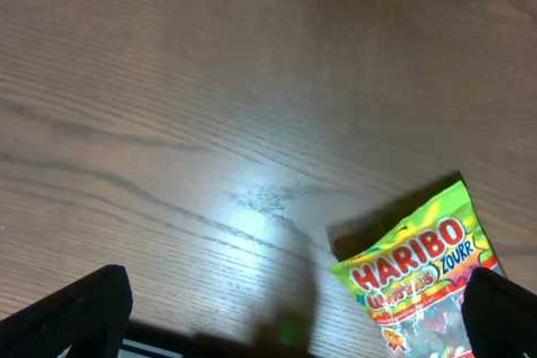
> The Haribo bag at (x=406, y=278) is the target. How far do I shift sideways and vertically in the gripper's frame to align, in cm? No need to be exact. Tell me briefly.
Shift 10 centimetres to the right and 17 centimetres down.
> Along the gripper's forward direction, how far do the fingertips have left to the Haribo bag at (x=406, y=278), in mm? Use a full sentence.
The along-axis distance from the fingertips to the Haribo bag at (x=406, y=278) works out to 174 millimetres.
